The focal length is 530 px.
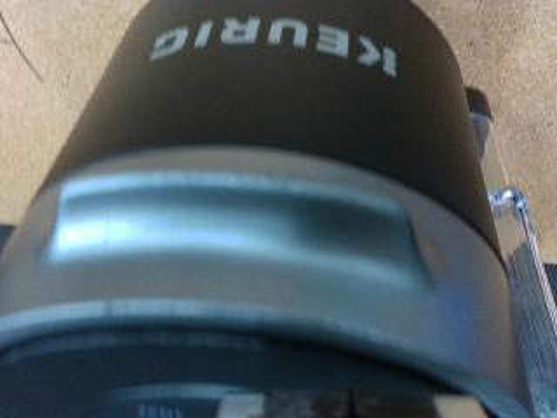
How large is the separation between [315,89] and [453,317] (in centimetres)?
5.1

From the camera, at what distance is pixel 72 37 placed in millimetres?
396

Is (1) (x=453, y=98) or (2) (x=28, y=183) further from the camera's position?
(2) (x=28, y=183)

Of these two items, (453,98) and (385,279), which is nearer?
(385,279)

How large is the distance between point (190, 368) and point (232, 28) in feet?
0.244

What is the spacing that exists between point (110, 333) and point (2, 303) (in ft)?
0.065

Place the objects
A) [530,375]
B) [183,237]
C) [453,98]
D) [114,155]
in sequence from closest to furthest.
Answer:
[183,237]
[114,155]
[453,98]
[530,375]

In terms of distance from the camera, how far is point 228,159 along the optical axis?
0.280 ft

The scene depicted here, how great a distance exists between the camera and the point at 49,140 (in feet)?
1.573

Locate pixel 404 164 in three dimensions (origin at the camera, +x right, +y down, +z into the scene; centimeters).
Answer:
(2.2, -0.8, 9.9)

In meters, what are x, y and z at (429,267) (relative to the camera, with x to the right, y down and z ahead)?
(0.022, 0.009, 0.084)

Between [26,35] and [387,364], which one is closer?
[387,364]

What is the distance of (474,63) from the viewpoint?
15.04 inches

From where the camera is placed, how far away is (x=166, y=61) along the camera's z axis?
0.117 meters

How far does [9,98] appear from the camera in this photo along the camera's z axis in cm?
44.6

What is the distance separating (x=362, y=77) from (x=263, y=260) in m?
0.056

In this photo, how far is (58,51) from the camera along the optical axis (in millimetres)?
407

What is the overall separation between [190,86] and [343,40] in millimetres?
36

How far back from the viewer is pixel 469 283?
9.1 centimetres

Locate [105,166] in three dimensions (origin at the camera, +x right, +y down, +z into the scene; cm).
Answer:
(-3.1, -0.7, 9.2)

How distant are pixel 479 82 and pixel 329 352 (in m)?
0.364

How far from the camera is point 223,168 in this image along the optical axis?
0.081 m

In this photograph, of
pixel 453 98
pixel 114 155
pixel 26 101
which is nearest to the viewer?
pixel 114 155
